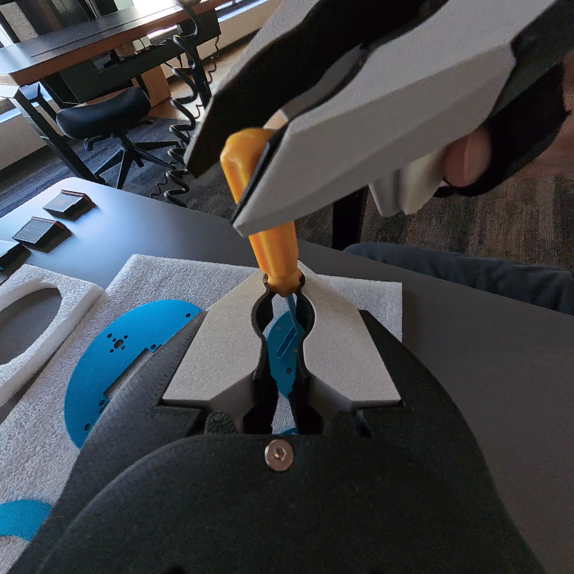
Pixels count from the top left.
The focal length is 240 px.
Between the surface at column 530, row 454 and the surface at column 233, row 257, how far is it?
Approx. 254 mm

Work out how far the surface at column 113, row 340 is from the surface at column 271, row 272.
Approx. 184 mm

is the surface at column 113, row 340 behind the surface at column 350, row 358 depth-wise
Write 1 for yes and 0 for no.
1

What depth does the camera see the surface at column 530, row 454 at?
Approx. 132 mm

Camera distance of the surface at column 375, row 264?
Approx. 220 mm

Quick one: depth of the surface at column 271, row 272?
Approx. 103 mm

